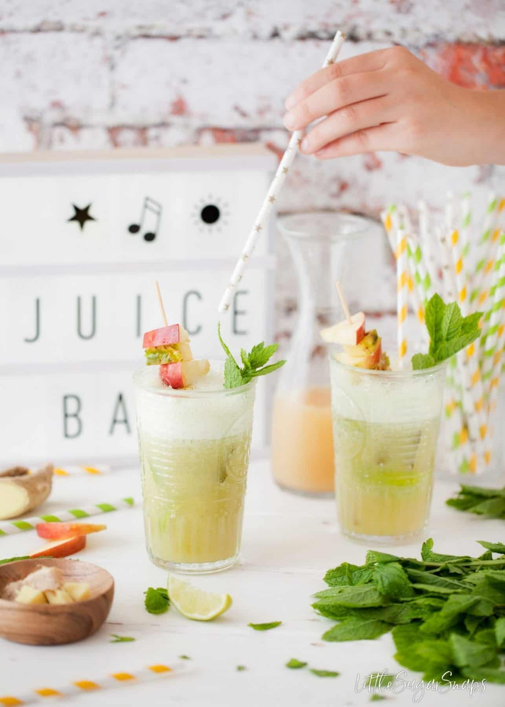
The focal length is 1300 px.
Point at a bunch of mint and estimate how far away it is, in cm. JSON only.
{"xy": [446, 332], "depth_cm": 84.2}
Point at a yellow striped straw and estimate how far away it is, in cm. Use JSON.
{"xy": [401, 296], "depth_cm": 92.3}
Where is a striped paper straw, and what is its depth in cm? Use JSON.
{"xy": [271, 193], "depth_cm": 84.2}
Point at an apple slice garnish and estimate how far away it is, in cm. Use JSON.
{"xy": [66, 530], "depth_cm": 85.5}
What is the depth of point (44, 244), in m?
0.98
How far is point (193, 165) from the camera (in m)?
0.98
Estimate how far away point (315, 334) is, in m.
0.95
